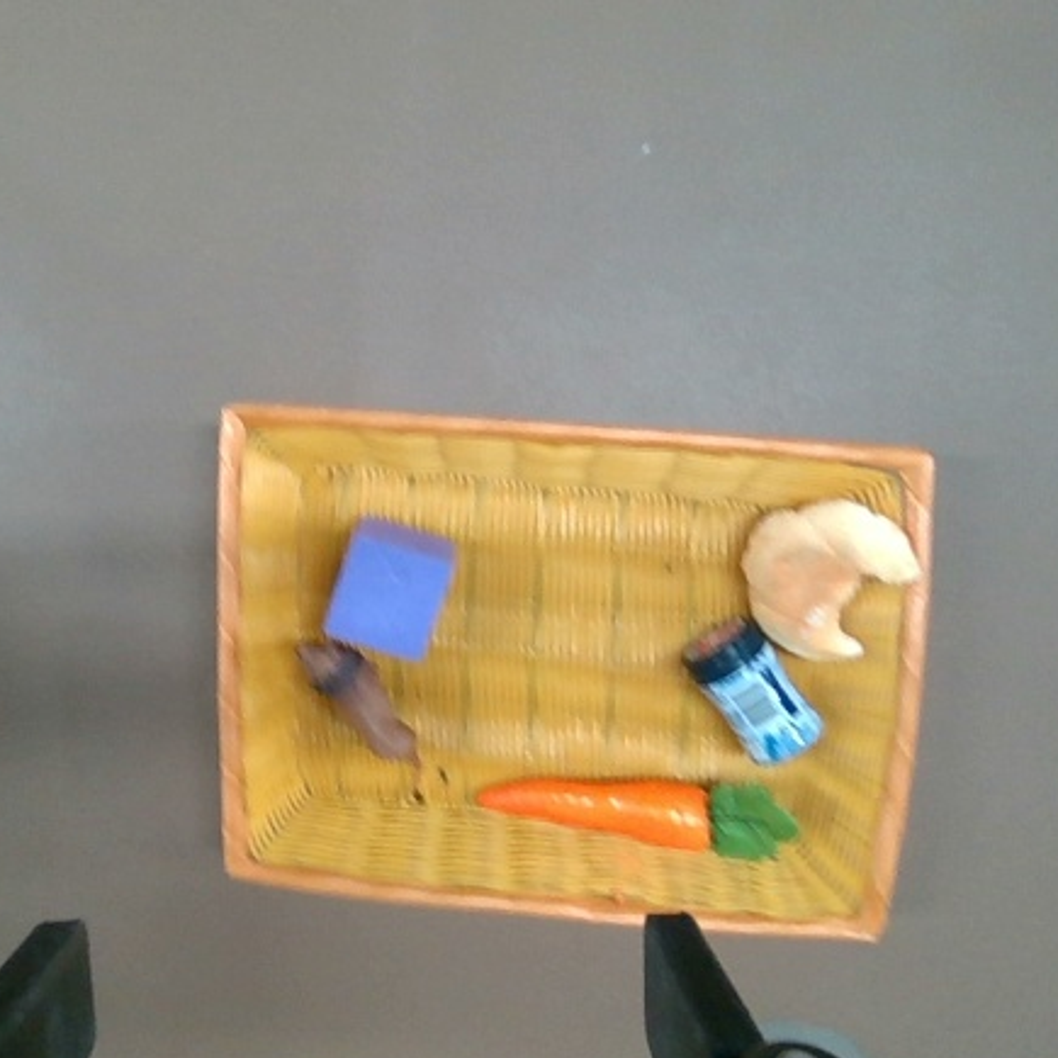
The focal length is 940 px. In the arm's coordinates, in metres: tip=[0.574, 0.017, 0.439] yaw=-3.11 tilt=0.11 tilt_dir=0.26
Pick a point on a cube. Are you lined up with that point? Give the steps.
Cube: at (397, 570)
Where the gripper would land: (481, 586)
Error right in the image ≈ -0.044 m
Error up in the image ≈ 0.017 m
Image right, in the arm's axes = (cos(yaw), sin(yaw)) = (cos(-3.11), sin(-3.11)) = (-1.000, -0.032)
Image up, in the arm's axes = (-sin(yaw), cos(yaw)) = (0.032, -1.000)
Move = error right × image right + error up × image up = -0.044 × (-1.000, -0.032) + 0.017 × (0.032, -1.000) = (0.045, -0.016) m
New position = tip + move = (0.574, 0.017) + (0.045, -0.016) = (0.619, 0.001) m
Distance to move = √(0.045² + (-0.016)²) = 0.048 m
Lined up (within 0.02 m)? 0.048 ≥ 0.02, so no
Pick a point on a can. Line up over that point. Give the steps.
Can: at (733, 662)
Where the gripper would land: (481, 586)
Error right in the image ≈ 0.146 m
Error up in the image ≈ -0.039 m
Image right, in the arm's axes = (cos(yaw), sin(yaw)) = (cos(-3.11), sin(-3.11)) = (-1.000, -0.032)
Image up, in the arm's axes = (-sin(yaw), cos(yaw)) = (0.032, -1.000)
Move = error right × image right + error up × image up = 0.146 × (-1.000, -0.032) + (-0.039) × (0.032, -1.000) = (-0.147, 0.034) m
New position = tip + move = (0.574, 0.017) + (-0.147, 0.034) = (0.427, 0.051) m
Distance to move = √((-0.147)² + 0.034²) = 0.151 m
Lined up before moving (within 0.02 m)? 0.151 ≥ 0.02, so no
